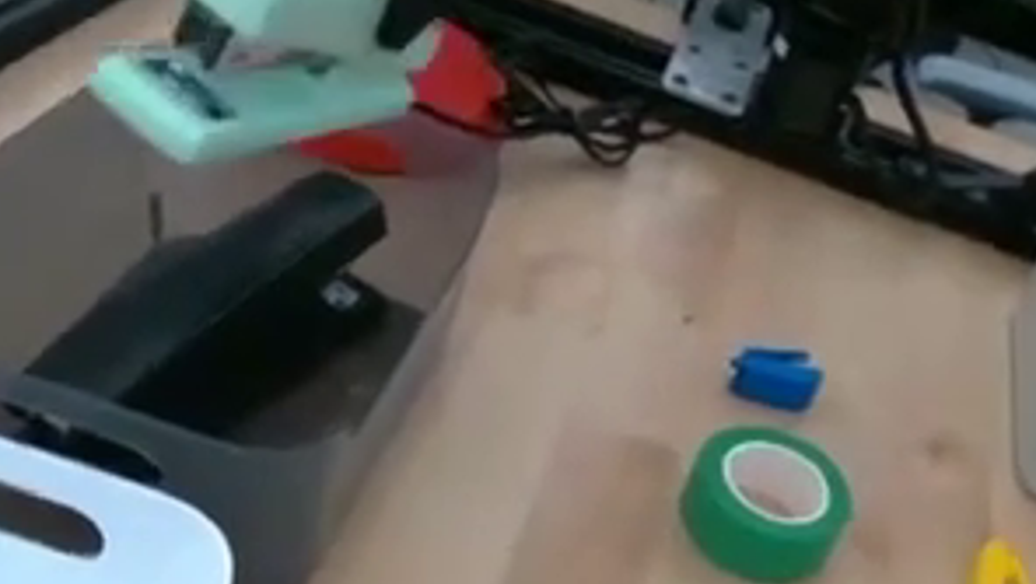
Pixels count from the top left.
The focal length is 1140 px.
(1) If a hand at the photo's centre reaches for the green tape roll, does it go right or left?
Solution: right
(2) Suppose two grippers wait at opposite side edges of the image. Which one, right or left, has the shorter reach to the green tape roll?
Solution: right
